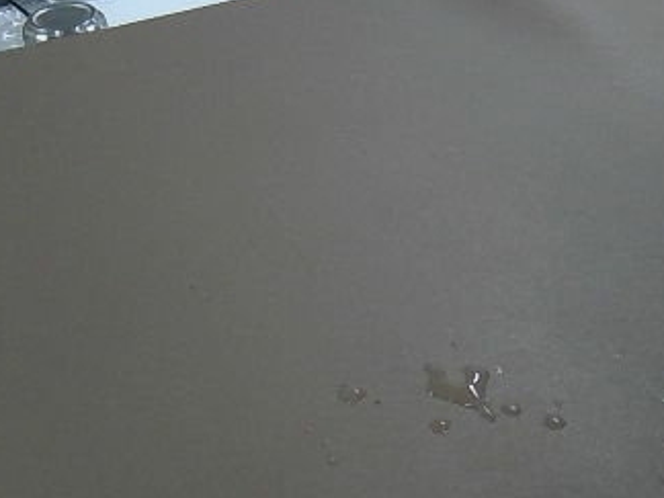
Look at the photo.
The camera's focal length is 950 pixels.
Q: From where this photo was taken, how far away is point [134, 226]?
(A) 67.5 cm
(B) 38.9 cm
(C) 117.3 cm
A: B
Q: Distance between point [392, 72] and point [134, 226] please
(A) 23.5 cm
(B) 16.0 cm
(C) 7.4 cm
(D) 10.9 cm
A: B
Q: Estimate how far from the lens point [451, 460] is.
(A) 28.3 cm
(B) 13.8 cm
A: A
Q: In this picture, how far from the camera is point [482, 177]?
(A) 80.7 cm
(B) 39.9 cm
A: B
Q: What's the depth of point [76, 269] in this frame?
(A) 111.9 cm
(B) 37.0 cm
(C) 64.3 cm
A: B
